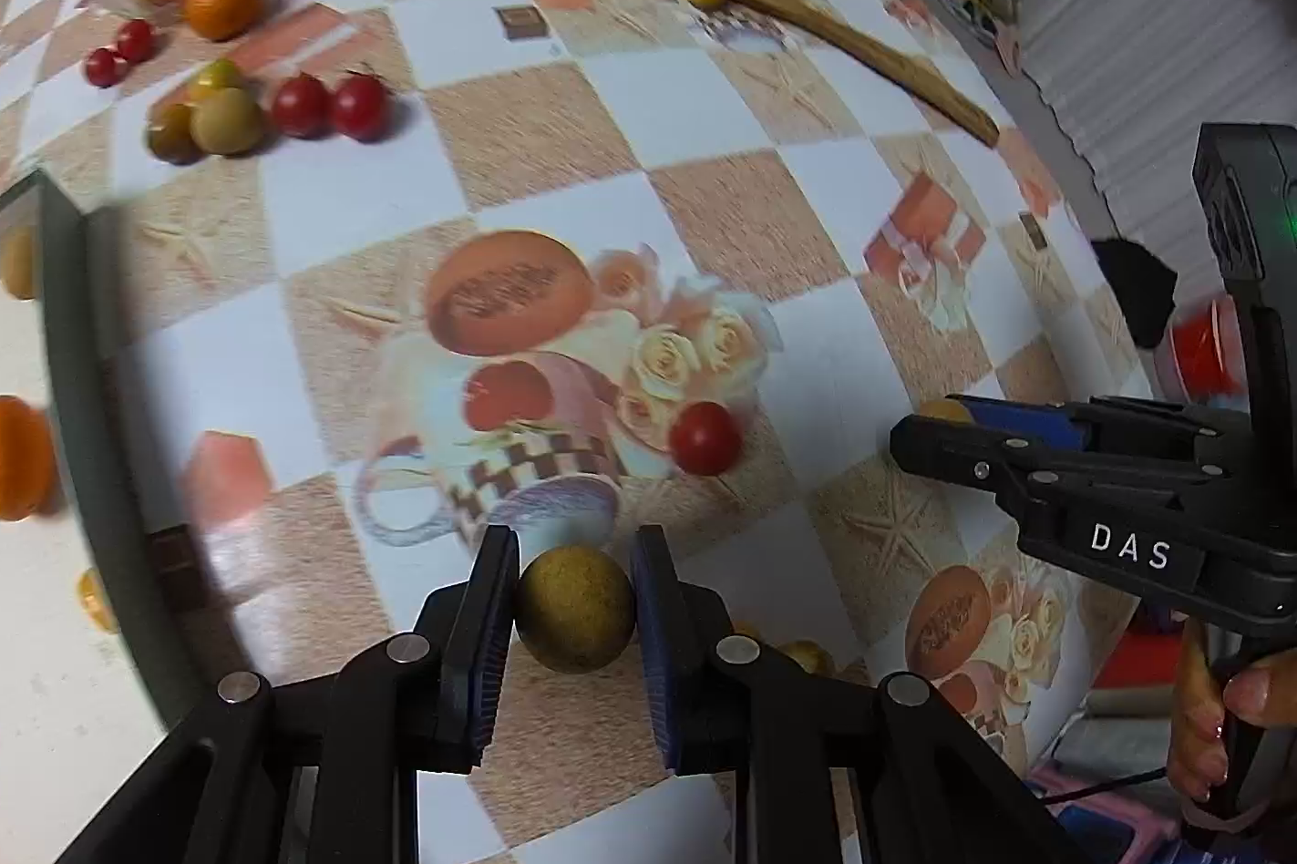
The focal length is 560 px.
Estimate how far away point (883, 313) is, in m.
0.201
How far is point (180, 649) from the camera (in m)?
0.125
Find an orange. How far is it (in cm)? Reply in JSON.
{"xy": [222, 3], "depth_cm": 15.9}
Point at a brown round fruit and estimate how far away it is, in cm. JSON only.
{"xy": [228, 122], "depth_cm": 15.1}
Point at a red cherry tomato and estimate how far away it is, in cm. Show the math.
Pixel: (704, 438)
Endpoints: (695, 403), (713, 475)
Span in pixels = sqrt((713 - 695)^2 + (475 - 403)^2) = 74 px
Real span: about 2.1 cm
Distance = focal length * real span / span in pixels = 560 * 2.1 / 74 = 15.9 cm
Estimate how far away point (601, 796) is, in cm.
13.7
